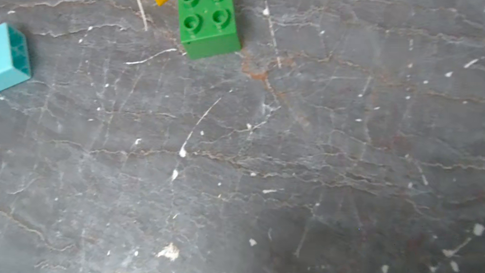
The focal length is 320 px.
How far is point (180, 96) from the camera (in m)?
0.19
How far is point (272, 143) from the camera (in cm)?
17.6
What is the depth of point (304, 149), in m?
0.17
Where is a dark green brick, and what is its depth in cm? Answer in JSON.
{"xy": [208, 27], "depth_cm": 17.5}
